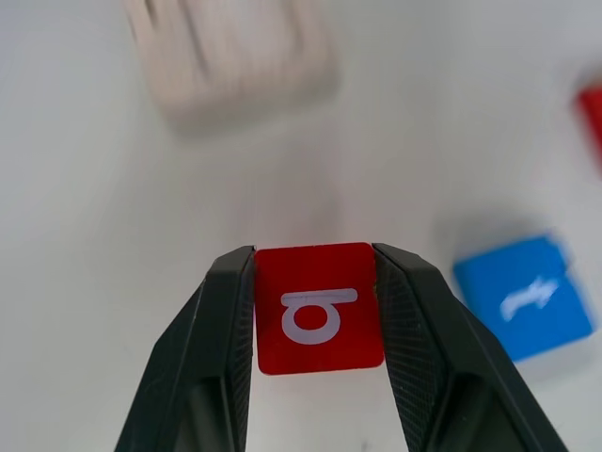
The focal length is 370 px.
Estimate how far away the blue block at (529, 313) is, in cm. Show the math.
True size ≈ 3.3 cm
Edge pixels: (502, 247), (545, 350)
Apparent size = sqrt((545 - 502)^2 + (350 - 247)^2) = 112 px
Distance from the camera = focal length * true size / apparent size = 370 * 3.3 / 112 = 10.9 cm
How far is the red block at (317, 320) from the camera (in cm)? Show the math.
True size ≈ 3.1 cm
Edge pixels: (312, 247), (321, 370)
Apparent size = sqrt((321 - 312)^2 + (370 - 247)^2) = 123 px
Distance from the camera = focal length * true size / apparent size = 370 * 3.1 / 123 = 9.3 cm
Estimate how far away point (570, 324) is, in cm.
11.3
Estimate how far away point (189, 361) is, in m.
0.060
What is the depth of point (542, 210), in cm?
12.7
